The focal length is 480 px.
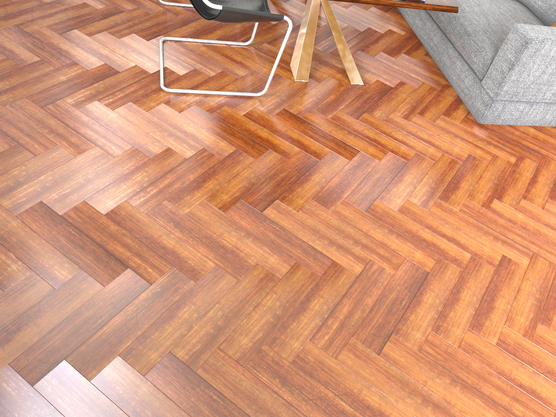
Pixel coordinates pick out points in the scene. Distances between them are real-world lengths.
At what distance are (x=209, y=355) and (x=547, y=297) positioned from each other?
1696mm

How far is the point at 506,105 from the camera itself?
130 inches

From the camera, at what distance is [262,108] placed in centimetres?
306

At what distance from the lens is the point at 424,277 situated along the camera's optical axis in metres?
2.35

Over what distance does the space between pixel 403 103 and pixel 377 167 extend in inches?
31.2

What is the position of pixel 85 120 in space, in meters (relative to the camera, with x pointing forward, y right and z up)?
(2.70, -1.08, 0.55)

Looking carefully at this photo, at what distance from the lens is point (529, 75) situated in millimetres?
3130

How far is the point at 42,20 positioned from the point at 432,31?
295 cm

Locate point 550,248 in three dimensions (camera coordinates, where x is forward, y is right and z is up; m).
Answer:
(2.65, 1.50, -0.16)

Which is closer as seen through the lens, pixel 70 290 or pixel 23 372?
pixel 23 372

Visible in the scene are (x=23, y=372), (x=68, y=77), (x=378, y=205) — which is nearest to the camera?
(x=23, y=372)

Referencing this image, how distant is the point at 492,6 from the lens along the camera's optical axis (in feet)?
12.6

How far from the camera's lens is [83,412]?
1676 mm

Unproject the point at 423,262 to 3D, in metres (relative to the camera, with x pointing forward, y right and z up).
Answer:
(2.42, 0.73, -0.22)

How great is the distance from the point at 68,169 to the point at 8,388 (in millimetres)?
1130

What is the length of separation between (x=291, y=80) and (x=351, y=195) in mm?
1122

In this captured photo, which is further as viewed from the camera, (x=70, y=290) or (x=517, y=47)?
(x=517, y=47)

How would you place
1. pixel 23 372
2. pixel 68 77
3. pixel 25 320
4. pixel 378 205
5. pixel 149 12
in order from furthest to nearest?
pixel 149 12, pixel 68 77, pixel 378 205, pixel 25 320, pixel 23 372

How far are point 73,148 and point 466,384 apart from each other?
2.20 m

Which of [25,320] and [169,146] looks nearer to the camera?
[25,320]

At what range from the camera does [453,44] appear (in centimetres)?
371

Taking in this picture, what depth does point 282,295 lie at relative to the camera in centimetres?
214

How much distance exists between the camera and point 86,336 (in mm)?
1858
